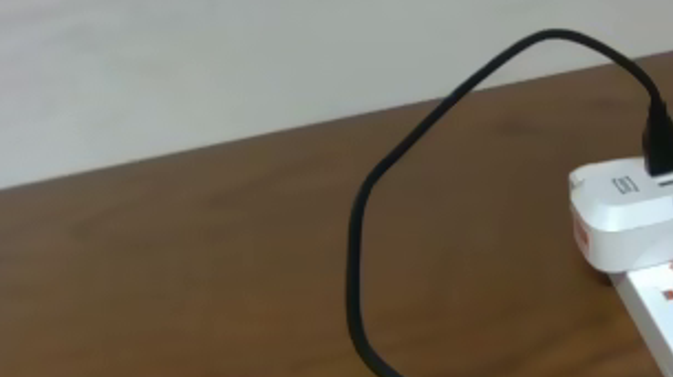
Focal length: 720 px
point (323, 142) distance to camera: 59 centimetres
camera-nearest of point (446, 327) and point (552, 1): Point (446, 327)
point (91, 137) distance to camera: 63 centimetres
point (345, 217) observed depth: 48 centimetres
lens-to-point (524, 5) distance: 57 centimetres
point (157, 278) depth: 47 centimetres
